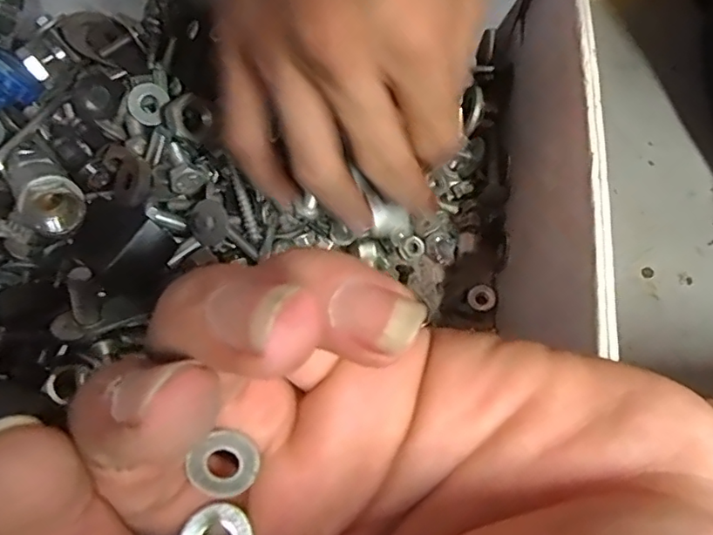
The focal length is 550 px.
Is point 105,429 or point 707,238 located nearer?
point 105,429

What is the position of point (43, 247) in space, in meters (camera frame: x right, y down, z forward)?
(-0.135, -0.008, 0.238)

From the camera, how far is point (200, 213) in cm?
23.2

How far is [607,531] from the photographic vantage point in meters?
0.085

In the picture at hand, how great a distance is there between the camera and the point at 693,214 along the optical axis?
26.9 cm

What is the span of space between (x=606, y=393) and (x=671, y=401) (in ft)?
0.042

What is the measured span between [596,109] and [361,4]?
0.082 m

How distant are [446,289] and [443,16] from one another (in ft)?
0.418

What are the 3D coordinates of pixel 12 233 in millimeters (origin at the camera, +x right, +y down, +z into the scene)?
(-142, -14, 227)

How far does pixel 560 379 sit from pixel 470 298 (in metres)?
0.137

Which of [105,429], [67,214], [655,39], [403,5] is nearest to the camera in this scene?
[105,429]

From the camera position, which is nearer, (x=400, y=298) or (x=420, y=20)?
(x=400, y=298)

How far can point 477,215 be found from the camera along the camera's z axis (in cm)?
25.3

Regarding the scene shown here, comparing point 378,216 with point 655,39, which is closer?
point 378,216

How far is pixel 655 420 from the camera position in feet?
0.342

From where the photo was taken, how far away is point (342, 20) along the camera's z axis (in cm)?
15.7

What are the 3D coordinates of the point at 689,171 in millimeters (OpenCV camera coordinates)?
(167, -48, 277)

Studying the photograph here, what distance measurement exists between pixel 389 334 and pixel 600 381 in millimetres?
59

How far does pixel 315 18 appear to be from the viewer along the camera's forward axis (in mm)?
156

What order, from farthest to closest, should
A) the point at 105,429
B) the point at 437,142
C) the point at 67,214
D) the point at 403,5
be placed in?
the point at 67,214, the point at 437,142, the point at 403,5, the point at 105,429

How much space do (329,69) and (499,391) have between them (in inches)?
4.23

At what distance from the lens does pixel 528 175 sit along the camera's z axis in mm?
247

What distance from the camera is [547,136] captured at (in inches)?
9.53
